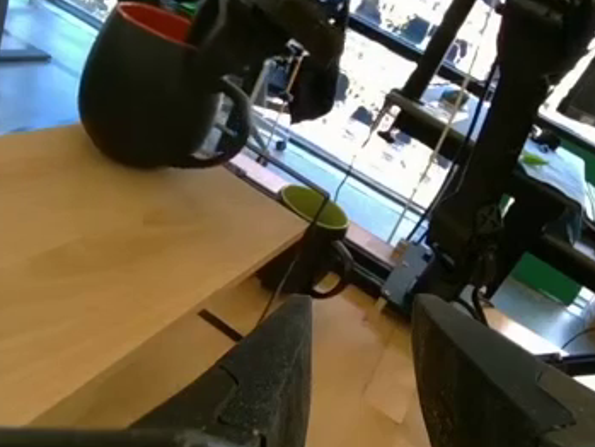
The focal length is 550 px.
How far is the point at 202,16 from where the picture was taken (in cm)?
38.8

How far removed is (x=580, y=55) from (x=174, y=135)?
39.0 cm

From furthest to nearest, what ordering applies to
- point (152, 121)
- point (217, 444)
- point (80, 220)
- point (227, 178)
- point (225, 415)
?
1. point (227, 178)
2. point (152, 121)
3. point (80, 220)
4. point (225, 415)
5. point (217, 444)

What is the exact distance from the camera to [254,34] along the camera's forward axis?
14.42 inches

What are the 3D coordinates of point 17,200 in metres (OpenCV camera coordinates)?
(-0.171, -0.014, 0.340)

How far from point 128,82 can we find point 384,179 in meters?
3.043

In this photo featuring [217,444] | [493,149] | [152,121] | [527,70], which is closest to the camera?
[217,444]

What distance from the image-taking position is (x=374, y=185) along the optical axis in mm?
3329

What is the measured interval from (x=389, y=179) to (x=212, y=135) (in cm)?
298.9

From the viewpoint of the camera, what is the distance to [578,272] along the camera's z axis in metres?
1.088

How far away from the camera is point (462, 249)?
2.146ft

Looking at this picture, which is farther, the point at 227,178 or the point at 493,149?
the point at 493,149

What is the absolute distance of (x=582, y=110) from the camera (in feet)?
3.069

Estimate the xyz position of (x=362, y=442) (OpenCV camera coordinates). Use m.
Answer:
(0.059, 0.199, 0.500)

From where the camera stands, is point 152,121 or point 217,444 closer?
point 217,444

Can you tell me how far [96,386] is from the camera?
0.260m

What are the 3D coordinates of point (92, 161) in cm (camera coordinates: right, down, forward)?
(-15.4, -4.7, 41.8)

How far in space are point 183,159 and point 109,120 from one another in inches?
2.39

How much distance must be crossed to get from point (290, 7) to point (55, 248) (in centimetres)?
19.1

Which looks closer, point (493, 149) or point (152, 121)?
point (152, 121)

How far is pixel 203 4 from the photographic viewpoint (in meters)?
0.386

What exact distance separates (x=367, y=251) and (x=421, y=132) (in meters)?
0.510

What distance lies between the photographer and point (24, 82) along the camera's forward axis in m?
2.674
